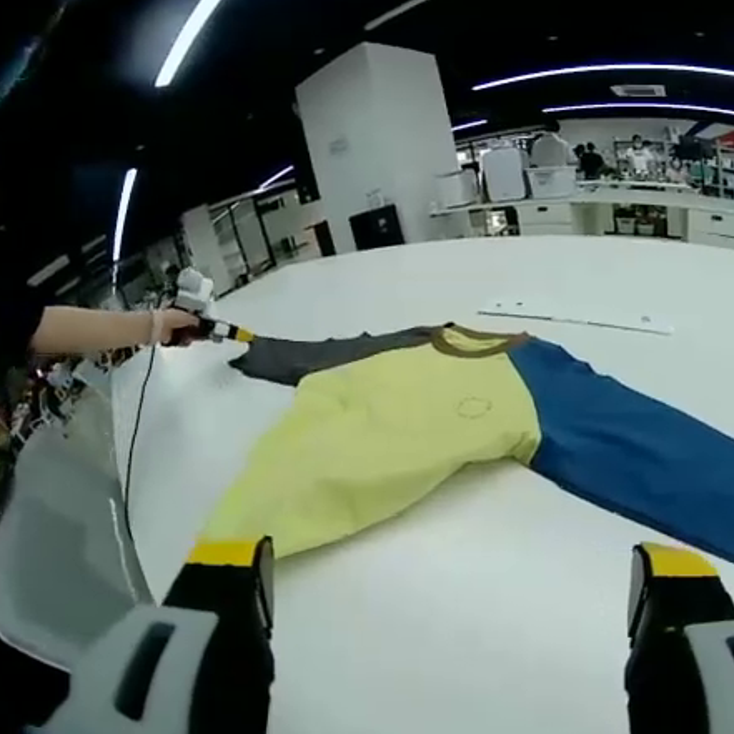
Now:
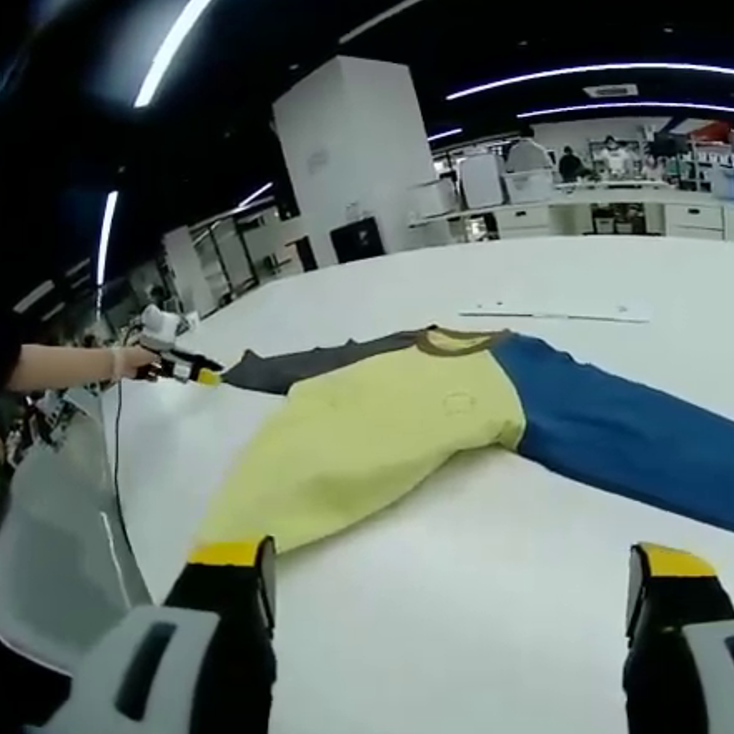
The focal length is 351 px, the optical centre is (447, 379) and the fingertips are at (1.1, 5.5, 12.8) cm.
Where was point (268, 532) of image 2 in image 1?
[266, 533]
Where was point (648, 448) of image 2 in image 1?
[663, 471]
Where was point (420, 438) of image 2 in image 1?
[431, 445]
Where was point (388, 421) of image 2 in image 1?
[399, 423]
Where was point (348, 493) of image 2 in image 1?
[356, 498]
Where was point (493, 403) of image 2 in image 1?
[508, 412]
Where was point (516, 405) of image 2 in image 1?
[532, 415]
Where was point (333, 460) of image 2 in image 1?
[341, 462]
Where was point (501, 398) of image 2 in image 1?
[517, 407]
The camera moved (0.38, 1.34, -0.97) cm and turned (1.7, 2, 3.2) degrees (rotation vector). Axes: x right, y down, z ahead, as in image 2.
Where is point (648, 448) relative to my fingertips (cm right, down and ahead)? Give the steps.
In image 1: (663, 471)
Lens distortion: too large to triangulate
Depth ≈ 23.5 cm
Right of the camera ≈ 15.5 cm
Down from the camera ≈ 5.3 cm
From the fingertips = (right, down, depth) - fingertips = (15.5, 5.3, 23.5) - (1.1, 5.5, 12.8) = (14.4, -0.2, 10.7) cm
Is that point where the fingertips would close? no
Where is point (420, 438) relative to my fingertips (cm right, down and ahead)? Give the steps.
In image 1: (431, 445)
Lens distortion: small
Corrected for the turn = (431, 445) rotated by (-1.7, -2, -3.2) degrees = (423, 457)
Disparity in y = 457 - 438 = 19 px
Pixels from centre = 457 - 379 = 78 px
Depth = (focal length × move down - pixels from centre × move ahead) / disparity = (351 × 1.34 - 78 × (-0.97)) / 19 = (470.34 - (-75.66)) / 19 = 546 / 19 = 28.7 cm
Right of the camera = (x - centre x) × depth / focal length = (420 - 447) × 28.7 / 351 = -2.2 cm
Down from the camera = (y - centre y) × depth / focal length = (438 - 379) × 28.7 / 351 = 4.8 cm
From the fingertips = (right, down, depth) - fingertips = (-2.2, 4.8, 28.7) - (1.1, 5.5, 12.8) = (-3.3, -0.7, 15.9) cm
Is that point where the fingertips would close? no
